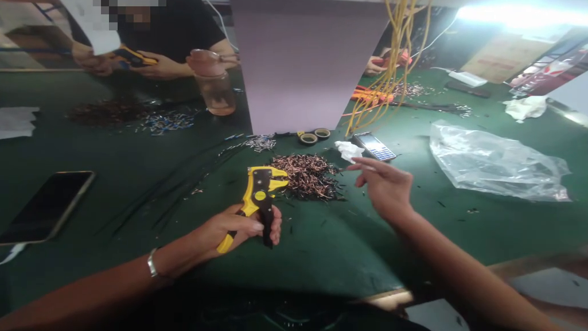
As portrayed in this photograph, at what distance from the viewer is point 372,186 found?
275 millimetres

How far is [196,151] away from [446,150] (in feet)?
2.168

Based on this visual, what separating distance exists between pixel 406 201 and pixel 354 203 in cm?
12.6

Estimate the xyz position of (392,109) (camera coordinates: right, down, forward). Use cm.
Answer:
(33.9, -25.9, 63.0)

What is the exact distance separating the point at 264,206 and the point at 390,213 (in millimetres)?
188

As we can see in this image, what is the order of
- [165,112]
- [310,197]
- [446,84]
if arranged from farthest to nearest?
1. [446,84]
2. [165,112]
3. [310,197]

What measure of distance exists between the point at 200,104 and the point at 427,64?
2962 millimetres

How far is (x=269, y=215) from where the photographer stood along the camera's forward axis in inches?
11.54

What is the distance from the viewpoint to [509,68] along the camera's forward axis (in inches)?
29.38

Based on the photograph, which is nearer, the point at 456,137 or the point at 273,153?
the point at 273,153

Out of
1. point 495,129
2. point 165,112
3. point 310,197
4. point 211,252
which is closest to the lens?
point 211,252

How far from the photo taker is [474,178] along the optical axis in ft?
1.484

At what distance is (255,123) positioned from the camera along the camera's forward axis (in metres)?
0.447

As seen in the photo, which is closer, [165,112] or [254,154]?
[254,154]

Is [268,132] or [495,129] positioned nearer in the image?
[268,132]

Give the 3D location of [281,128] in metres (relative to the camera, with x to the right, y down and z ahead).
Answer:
(-0.033, -0.128, 0.470)

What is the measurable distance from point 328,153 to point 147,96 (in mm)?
620

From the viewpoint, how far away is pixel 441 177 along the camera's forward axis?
45.4cm

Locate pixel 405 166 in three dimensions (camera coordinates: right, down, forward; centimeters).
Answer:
(28.5, 0.2, 47.0)

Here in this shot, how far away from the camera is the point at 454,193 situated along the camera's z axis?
424 mm

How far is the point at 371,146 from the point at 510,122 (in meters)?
0.589

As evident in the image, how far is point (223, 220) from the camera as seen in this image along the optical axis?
24.3 cm

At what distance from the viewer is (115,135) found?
0.447 meters
